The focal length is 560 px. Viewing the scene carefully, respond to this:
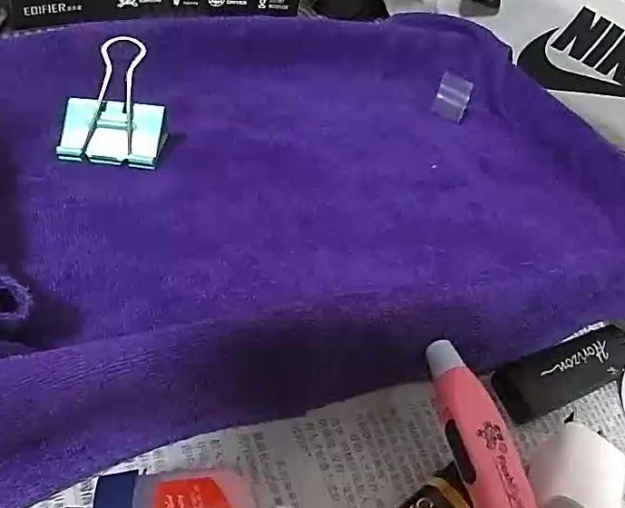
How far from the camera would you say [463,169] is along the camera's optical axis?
27.9 cm

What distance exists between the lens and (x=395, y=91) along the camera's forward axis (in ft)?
1.078

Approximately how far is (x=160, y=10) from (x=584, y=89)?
309 mm

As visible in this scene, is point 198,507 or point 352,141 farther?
point 352,141

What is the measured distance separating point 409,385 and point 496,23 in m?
0.299

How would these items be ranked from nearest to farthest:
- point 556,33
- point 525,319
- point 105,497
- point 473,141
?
point 105,497 → point 525,319 → point 473,141 → point 556,33

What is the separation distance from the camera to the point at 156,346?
117mm

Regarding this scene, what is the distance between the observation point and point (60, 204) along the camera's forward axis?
19.3 centimetres

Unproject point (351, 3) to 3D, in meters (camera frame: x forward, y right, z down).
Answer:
(0.442, 0.043, -0.214)

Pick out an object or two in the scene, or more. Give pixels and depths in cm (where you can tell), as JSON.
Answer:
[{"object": "light-blue binder clip", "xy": [111, 130], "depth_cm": 21.4}, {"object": "small clear block", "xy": [451, 98]}, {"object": "pink tube", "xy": [496, 488], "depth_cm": 12.8}, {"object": "purple towel", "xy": [278, 225], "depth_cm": 20.7}]

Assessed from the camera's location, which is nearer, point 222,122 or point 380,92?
point 222,122

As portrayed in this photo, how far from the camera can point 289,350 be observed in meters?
0.134

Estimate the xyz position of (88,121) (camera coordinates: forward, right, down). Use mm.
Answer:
(213, -88, -58)

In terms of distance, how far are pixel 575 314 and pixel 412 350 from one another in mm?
78

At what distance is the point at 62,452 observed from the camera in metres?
0.114

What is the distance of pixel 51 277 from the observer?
0.542 ft

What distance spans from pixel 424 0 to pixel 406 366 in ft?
1.018

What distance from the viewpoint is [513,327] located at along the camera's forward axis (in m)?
0.173
